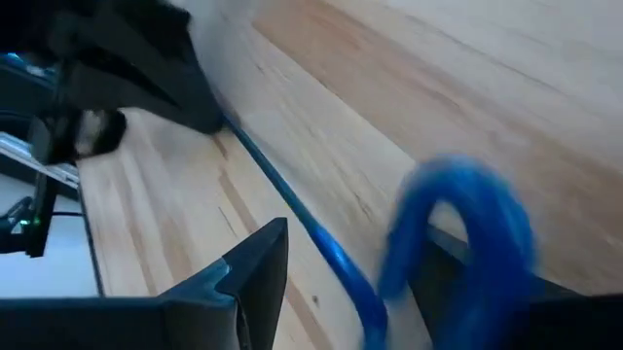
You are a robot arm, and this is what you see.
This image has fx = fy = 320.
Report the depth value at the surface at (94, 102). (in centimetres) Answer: About 19.0 cm
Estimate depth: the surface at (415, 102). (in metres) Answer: About 0.102 m
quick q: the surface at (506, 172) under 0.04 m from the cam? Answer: No
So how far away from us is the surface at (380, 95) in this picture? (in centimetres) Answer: About 11.0 cm
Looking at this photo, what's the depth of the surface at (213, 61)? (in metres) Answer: About 0.189 m
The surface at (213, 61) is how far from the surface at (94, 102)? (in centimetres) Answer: About 7.7 cm
